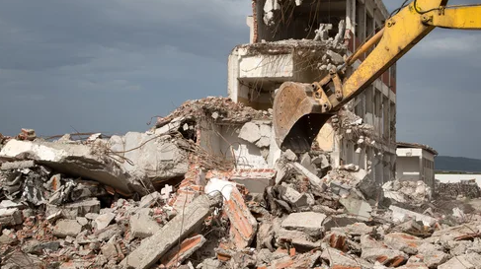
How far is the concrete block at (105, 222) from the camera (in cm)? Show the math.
Edge pixels: (93, 227), (114, 213)
Physical size ≈ 39.2 cm
Size in the image = √((114 − 93)² + (227 − 213)²) = 25 px
Focal length ≈ 540 px
Distance = focal length × physical size ÷ size in the image = 540 × 39.2 ÷ 25 = 846.7 cm
